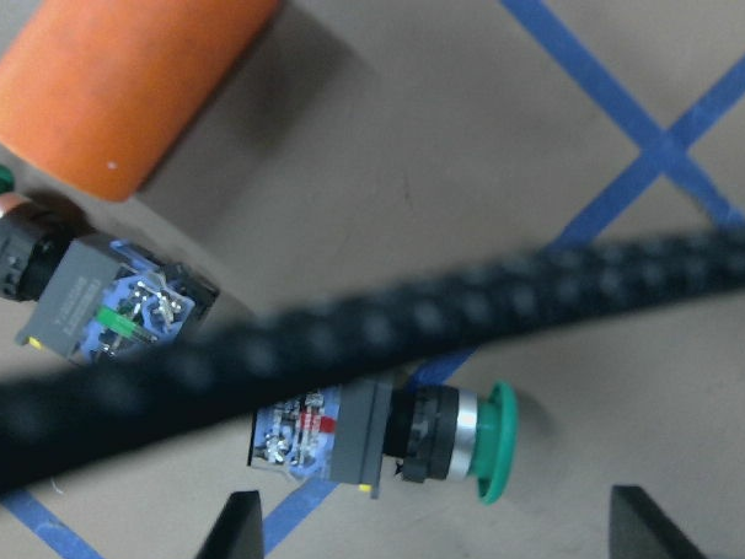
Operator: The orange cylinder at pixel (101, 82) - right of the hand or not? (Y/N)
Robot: N
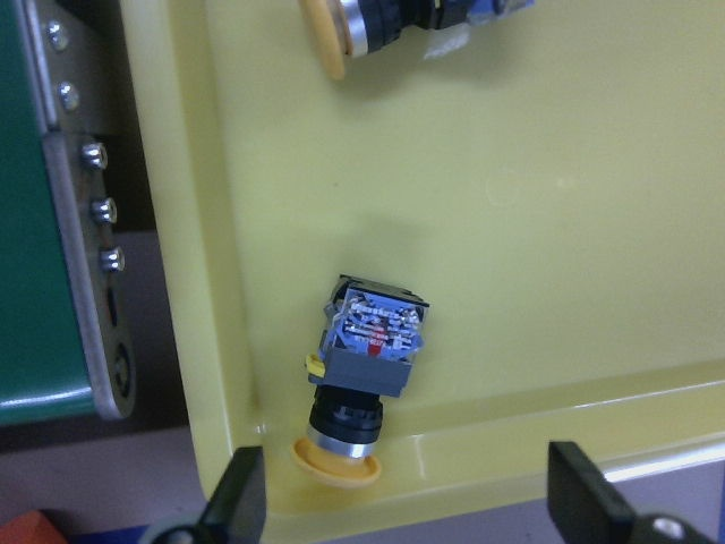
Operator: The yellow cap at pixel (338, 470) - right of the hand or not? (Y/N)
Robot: N
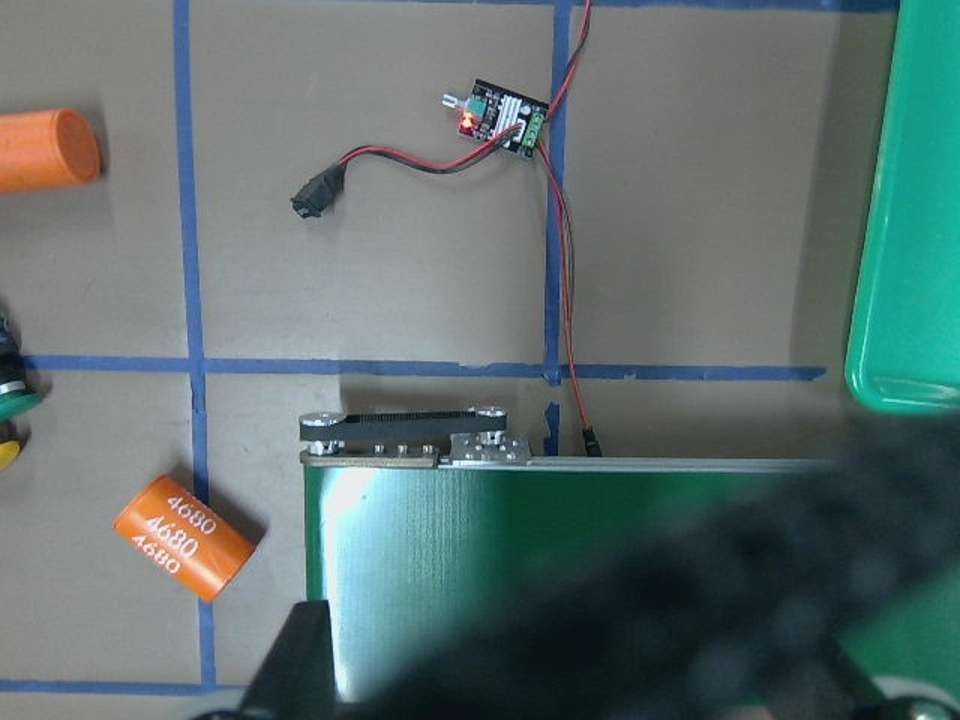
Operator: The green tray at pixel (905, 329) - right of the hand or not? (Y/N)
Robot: Y
